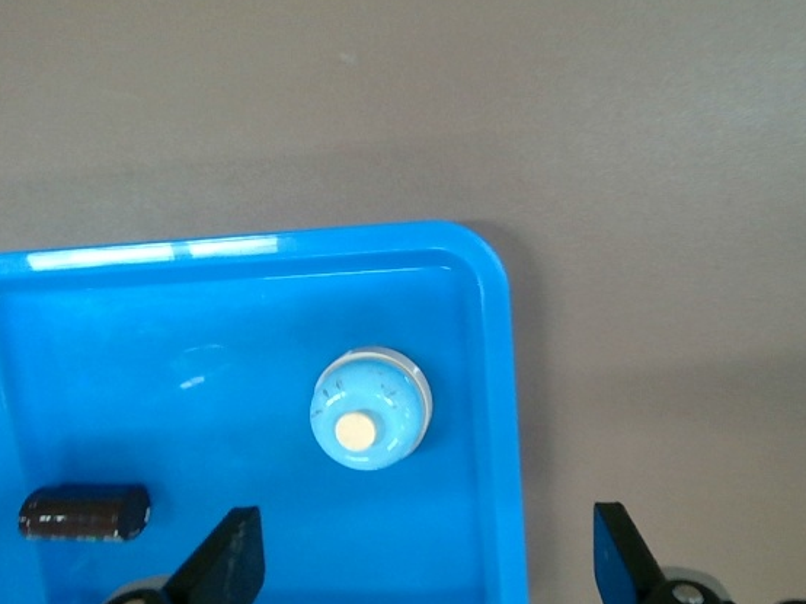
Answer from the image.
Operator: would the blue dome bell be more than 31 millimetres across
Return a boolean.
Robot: True
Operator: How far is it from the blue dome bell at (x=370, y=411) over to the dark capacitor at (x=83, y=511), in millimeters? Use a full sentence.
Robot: distance from the blue dome bell to the dark capacitor is roughly 187 millimetres
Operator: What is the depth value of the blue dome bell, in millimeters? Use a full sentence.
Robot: The image puts the blue dome bell at a depth of 276 millimetres.
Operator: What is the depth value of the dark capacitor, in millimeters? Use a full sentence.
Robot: The image puts the dark capacitor at a depth of 317 millimetres.
